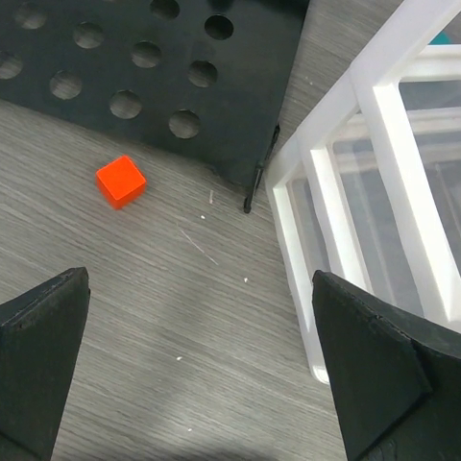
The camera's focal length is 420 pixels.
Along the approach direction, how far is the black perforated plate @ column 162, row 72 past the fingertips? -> 21.9 cm
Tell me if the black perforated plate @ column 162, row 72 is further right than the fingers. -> no
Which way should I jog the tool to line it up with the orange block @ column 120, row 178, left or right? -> left
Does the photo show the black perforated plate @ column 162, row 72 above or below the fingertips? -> above
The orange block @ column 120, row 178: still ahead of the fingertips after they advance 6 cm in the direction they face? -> yes
